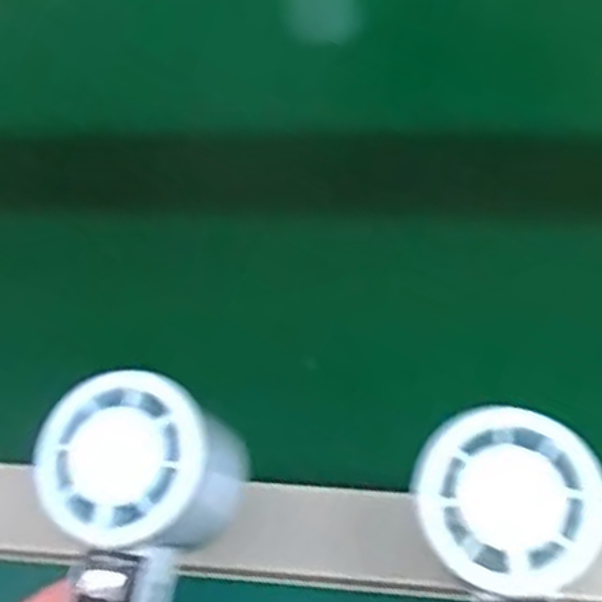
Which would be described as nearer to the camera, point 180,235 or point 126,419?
point 126,419

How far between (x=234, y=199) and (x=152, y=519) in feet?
1.264

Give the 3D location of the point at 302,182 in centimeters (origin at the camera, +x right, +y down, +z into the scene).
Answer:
(0.1, -8.4, 67.4)

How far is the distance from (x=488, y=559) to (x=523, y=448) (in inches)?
1.45

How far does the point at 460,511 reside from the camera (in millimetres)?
312

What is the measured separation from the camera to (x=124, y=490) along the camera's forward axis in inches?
12.77

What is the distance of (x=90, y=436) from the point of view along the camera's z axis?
1.095 feet

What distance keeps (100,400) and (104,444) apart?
0.051 feet

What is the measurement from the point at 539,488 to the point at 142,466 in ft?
0.426

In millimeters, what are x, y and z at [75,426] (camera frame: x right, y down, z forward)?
(-77, 43, 336)

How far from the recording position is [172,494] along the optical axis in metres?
0.320

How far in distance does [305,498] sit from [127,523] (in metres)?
0.110

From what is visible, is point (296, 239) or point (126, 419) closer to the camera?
point (126, 419)

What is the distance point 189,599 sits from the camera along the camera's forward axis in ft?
1.284

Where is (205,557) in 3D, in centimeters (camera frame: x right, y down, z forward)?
(-3.9, 10.5, 40.3)

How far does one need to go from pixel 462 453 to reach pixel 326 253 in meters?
0.402

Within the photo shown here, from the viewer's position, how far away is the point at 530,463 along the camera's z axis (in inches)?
12.35

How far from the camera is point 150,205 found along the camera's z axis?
2.224 feet

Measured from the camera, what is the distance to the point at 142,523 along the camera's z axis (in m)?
0.320

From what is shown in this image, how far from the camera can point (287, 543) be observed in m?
0.408

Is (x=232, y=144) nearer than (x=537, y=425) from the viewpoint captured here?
No
